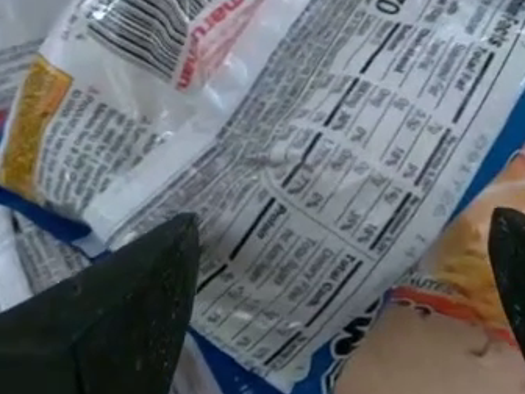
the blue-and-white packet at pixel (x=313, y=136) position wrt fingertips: Left by 0.3 inches, up by 0.9 inches, back by 0.1 inches.
